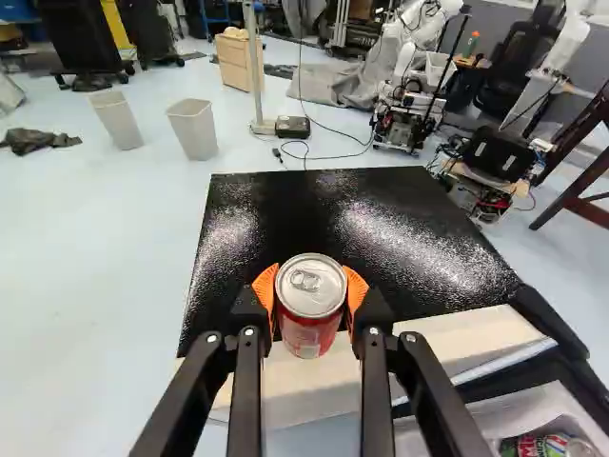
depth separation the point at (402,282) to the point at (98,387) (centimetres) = 52
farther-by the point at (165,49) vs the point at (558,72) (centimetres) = 240
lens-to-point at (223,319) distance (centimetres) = 26
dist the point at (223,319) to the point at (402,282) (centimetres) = 24
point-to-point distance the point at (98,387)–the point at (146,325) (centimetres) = 26
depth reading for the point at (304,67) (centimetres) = 371
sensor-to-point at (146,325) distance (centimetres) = 101
